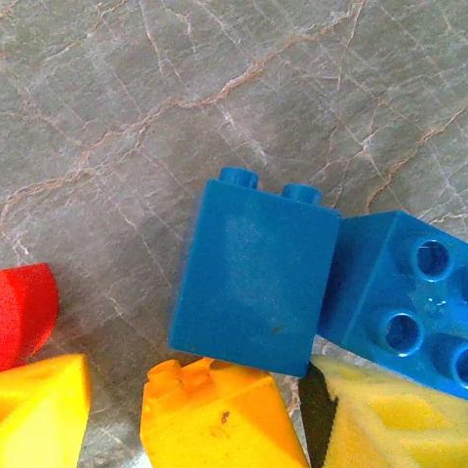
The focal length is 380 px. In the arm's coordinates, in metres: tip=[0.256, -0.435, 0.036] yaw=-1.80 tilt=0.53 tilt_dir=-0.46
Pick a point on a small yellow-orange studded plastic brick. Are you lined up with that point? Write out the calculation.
Small yellow-orange studded plastic brick: at (219, 414)
Spot straight below the gripper: (190, 376)
Error right in the image ≈ 0.005 m
Error up in the image ≈ -0.004 m
Image right, in the arm's axes = (cos(yaw), sin(yaw)) = (cos(-1.80), sin(-1.80)) = (-0.227, -0.974)
Image up, in the arm's axes = (-sin(yaw), cos(yaw)) = (0.974, -0.227)
Move = error right · image right + error up · image up = 0.005 · (-0.227, -0.974) + (-0.004) · (0.974, -0.227) = (-0.005, -0.004) m
Target = tip + move = (0.256, -0.435) + (-0.005, -0.004) = (0.251, -0.439) m
Distance to move = √((-0.005)² + (-0.004)²) = 0.006 m
Lined up (within 0.02 m)? 0.006 < 0.02, so yes
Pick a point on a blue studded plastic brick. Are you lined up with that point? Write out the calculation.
Blue studded plastic brick: at (253, 283)
Spot straight below the gripper: (190, 376)
Error right in the image ≈ 0.013 m
Error up in the image ≈ 0.024 m
Image right, in the arm's axes = (cos(yaw), sin(yaw)) = (cos(-1.80), sin(-1.80)) = (-0.227, -0.974)
Image up, in the arm's axes = (-sin(yaw), cos(yaw)) = (0.974, -0.227)
Move = error right · image right + error up · image up = 0.013 · (-0.227, -0.974) + 0.024 · (0.974, -0.227) = (0.020, -0.018) m
Target = tip + move = (0.256, -0.435) + (0.020, -0.018) = (0.276, -0.453) m
Distance to move = √(0.020² + (-0.018)²) = 0.027 m
Lined up (within 0.02 m)? 0.027 ≥ 0.02, so no
